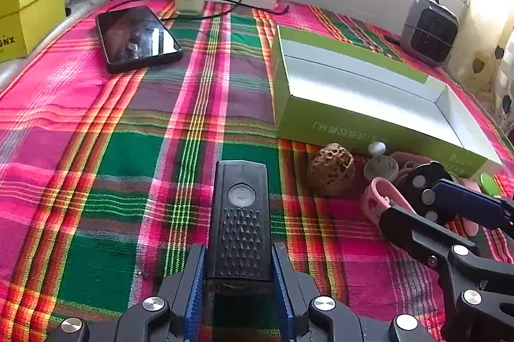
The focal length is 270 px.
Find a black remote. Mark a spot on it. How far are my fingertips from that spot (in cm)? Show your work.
Where the fingertips would meet: pixel (236, 253), depth ≈ 13.1 cm
Black remote: pixel (240, 240), depth ≈ 11.3 cm
Ahead = object depth − fingertip depth = 11.3 − 13.1 = -1.8 cm
Right of the fingertips ≈ 0.2 cm
Down from the fingertips ≈ -1.0 cm
Straight-line distance = √(ahead² + right² + down²) = √((-1.8)² + 0.2² + (-1.0)²) = 2.1 cm
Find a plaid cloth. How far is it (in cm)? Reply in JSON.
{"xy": [75, 195], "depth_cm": 13.7}
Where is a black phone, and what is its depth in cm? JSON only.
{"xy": [134, 37], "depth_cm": 24.3}
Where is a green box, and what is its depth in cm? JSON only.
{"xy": [337, 91], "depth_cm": 24.4}
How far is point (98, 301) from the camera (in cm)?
10.5
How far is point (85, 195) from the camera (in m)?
0.138
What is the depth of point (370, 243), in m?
0.145
